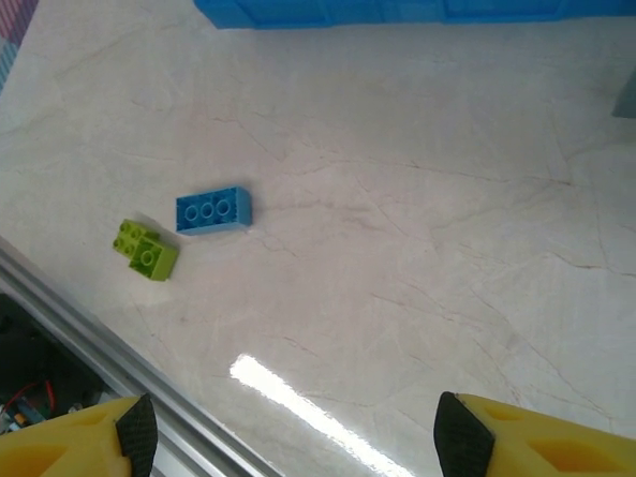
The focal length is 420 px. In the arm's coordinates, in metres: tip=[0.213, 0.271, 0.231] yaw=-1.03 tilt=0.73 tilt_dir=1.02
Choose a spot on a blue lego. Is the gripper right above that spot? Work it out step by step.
Blue lego: pixel (212, 210)
Spot straight below the gripper: (416, 357)
Gap right in the image: about -0.153 m
Gap up in the image: about 0.119 m
Image right, in the arm's axes = (cos(yaw), sin(yaw)) = (cos(-1.03), sin(-1.03)) = (0.515, -0.857)
Image up, in the arm's axes = (-sin(yaw), cos(yaw)) = (0.857, 0.515)
Move = gap right * image right + gap up * image up = -0.153 * (0.515, -0.857) + 0.119 * (0.857, 0.515) = (0.023, 0.192) m
New position = tip + move = (0.213, 0.271) + (0.023, 0.192) = (0.236, 0.463) m
Length of the move = sqrt(0.023^2 + 0.192^2) = 0.193 m
Lined up (within 0.02 m)? 0.193 >= 0.02, so no
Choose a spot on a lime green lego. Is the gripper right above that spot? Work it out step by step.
Lime green lego: pixel (146, 249)
Spot straight below the gripper: (416, 357)
Gap right in the image: about -0.231 m
Gap up in the image: about 0.095 m
Image right, in the arm's axes = (cos(yaw), sin(yaw)) = (cos(-1.03), sin(-1.03)) = (0.515, -0.857)
Image up, in the arm's axes = (-sin(yaw), cos(yaw)) = (0.857, 0.515)
Move = gap right * image right + gap up * image up = -0.231 * (0.515, -0.857) + 0.095 * (0.857, 0.515) = (-0.038, 0.247) m
New position = tip + move = (0.213, 0.271) + (-0.038, 0.247) = (0.175, 0.518) m
Length of the move = sqrt((-0.038)^2 + 0.247^2) = 0.250 m
Lined up (within 0.02 m)? 0.250 >= 0.02, so no
